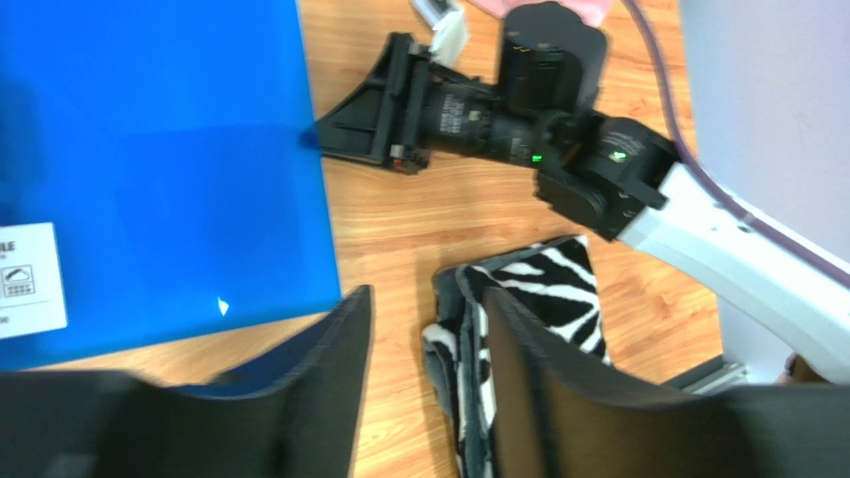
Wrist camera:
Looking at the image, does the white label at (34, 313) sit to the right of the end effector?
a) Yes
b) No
b
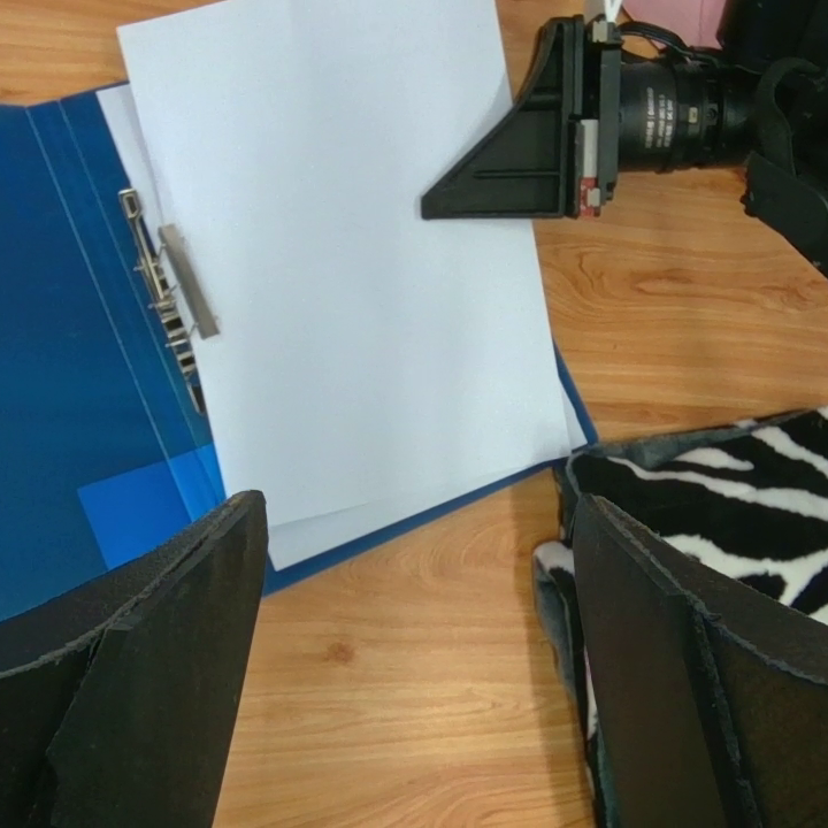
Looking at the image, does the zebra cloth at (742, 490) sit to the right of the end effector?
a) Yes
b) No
a
